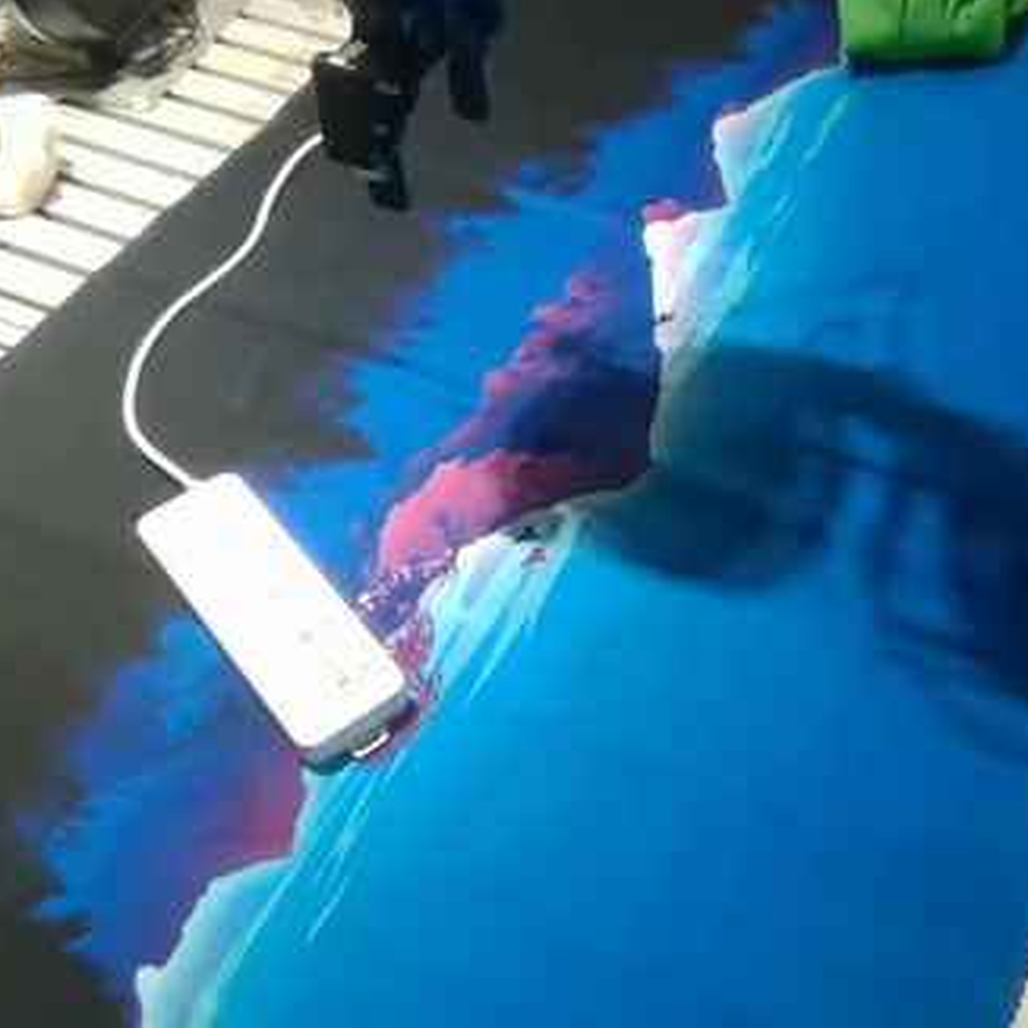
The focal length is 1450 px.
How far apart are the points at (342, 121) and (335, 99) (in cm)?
1.1
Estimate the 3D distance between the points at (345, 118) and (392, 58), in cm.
4.0
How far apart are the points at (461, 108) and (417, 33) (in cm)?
10.7
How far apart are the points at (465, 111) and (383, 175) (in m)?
0.10
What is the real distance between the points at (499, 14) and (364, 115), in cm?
13.5
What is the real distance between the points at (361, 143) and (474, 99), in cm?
12.4
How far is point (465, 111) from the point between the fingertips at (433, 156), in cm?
4.2
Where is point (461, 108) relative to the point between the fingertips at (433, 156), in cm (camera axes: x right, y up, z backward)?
1.4, 3.3, -2.3
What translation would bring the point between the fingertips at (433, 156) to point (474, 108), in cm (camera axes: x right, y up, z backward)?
2.2, 3.2, -1.8
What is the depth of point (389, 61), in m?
0.74
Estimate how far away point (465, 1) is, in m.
0.83
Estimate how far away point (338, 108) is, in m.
0.74
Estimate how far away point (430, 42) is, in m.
0.76
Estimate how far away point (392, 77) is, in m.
0.76
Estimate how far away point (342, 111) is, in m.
0.74
